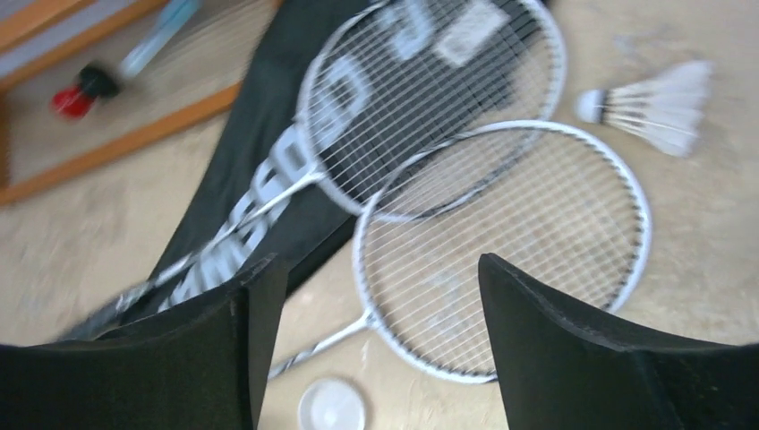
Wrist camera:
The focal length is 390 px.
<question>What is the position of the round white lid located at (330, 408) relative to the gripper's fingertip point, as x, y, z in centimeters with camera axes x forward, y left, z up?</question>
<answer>(21.1, 5.1, -15.9)</answer>
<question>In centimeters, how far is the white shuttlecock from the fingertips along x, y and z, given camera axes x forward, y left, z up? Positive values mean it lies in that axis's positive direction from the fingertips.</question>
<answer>(13.7, -19.9, 10.0)</answer>
